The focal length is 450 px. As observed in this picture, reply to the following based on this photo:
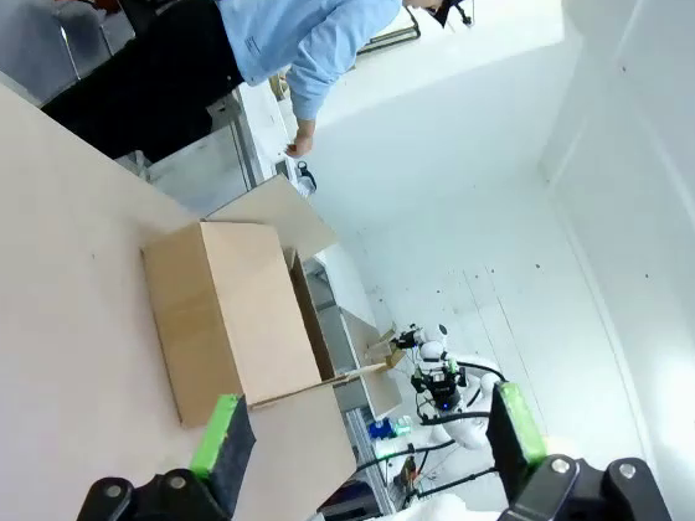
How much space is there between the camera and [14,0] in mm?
1186

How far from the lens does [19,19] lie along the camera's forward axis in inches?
47.74

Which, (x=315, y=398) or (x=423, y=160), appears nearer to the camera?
(x=315, y=398)

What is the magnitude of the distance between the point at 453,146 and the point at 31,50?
2.370m

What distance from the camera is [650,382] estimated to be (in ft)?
8.602

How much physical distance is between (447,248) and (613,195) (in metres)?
1.416

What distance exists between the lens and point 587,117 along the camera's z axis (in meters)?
2.346

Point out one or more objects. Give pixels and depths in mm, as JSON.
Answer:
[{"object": "box", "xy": [231, 318], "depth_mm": 536}]

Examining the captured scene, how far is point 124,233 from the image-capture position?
55.3cm

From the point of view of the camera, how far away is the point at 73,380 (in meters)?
0.371

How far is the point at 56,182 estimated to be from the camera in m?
0.441

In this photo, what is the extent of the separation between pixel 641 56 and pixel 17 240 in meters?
2.281

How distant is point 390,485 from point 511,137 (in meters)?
2.268

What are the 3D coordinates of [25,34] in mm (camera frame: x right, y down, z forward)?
(-1230, -873, 1251)

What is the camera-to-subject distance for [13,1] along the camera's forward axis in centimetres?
117.9

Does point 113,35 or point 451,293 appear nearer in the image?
point 113,35

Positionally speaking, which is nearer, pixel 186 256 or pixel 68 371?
pixel 68 371

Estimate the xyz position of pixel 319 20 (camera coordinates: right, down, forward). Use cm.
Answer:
(-6.9, -62.0, 104.9)
